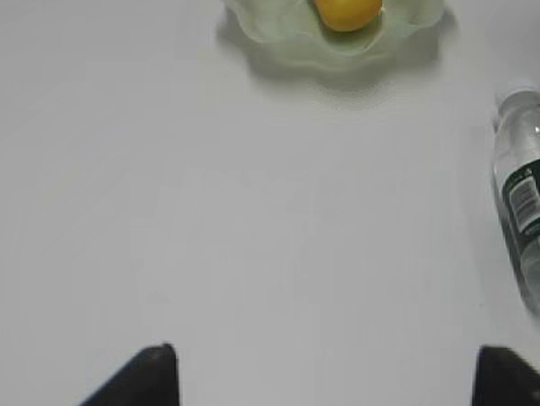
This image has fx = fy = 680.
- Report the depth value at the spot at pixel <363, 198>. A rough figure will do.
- 46 cm.
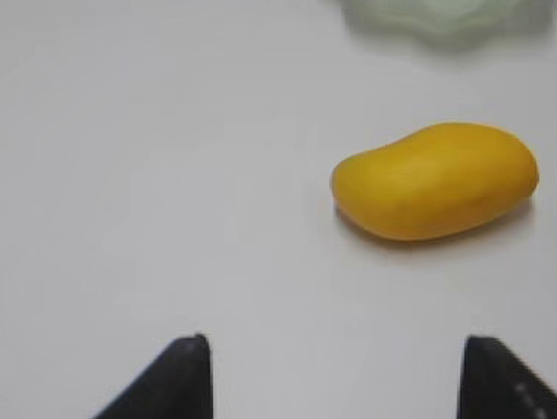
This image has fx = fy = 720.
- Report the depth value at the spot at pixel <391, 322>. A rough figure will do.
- 39 cm.
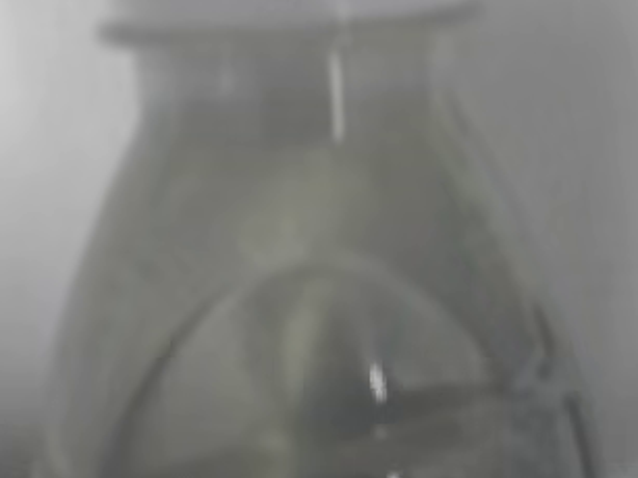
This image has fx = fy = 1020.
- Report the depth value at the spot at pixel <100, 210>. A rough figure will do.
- 12 cm.
